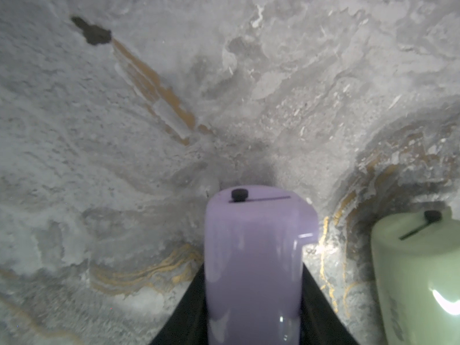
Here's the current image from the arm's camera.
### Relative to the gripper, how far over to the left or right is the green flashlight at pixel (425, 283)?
Maybe 2.7 inches to the right.

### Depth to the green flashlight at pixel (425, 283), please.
3.0 inches, roughly.

